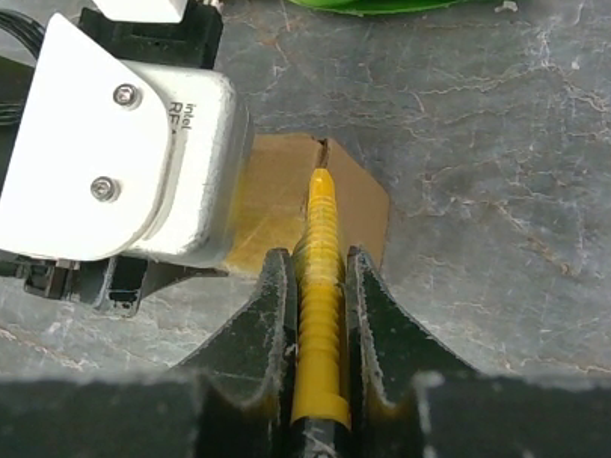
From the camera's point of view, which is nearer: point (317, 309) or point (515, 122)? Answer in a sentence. Point (317, 309) is nearer.
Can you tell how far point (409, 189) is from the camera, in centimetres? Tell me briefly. Looks like 29.1 centimeters.
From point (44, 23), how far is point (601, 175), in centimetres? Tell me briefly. About 37.8 centimeters.
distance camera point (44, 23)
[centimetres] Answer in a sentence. I'd say 41.8 centimeters.
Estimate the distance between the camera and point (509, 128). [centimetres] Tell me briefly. Around 27.5 centimeters.
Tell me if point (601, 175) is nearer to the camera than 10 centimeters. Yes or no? no
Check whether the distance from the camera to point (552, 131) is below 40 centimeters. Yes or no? yes
